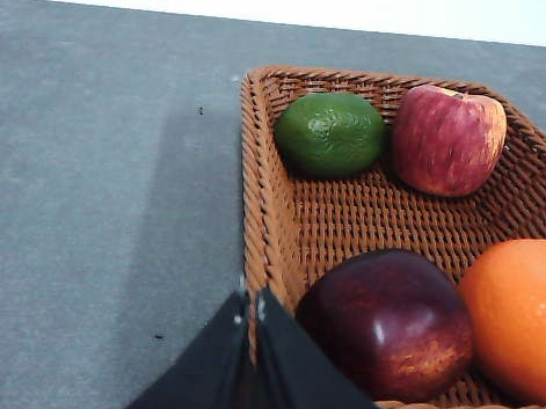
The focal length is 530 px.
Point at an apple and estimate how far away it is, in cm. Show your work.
Pixel: (448, 132)
Opposite edges: (436, 193), (457, 91)
Apparent size = √((457 − 436)² + (193 − 91)²) = 104 px
Real size ≈ 6.7 cm
Distance from the camera = focal length × real size ÷ apparent size = 530 × 6.7 ÷ 104 = 34.1 cm
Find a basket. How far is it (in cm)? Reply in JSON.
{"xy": [304, 225], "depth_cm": 32.3}
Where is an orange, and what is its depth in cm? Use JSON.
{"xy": [536, 294], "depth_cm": 21.0}
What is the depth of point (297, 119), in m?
0.34
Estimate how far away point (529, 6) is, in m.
0.71
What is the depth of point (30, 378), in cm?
23.1
